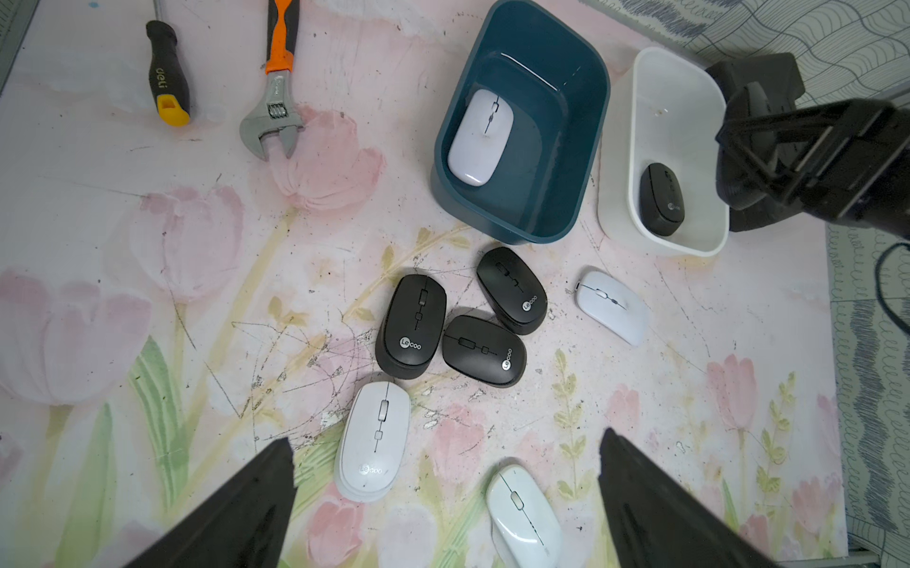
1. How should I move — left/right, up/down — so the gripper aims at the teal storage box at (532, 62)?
Right 10.7 centimetres; up 13.3 centimetres.
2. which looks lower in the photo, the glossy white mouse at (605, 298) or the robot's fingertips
The robot's fingertips.
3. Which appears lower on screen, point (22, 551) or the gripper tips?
Point (22, 551).
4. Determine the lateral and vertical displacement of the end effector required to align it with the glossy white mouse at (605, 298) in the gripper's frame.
Right 19.0 centimetres; down 10.9 centimetres.
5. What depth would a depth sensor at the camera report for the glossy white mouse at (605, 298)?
38.6 centimetres.
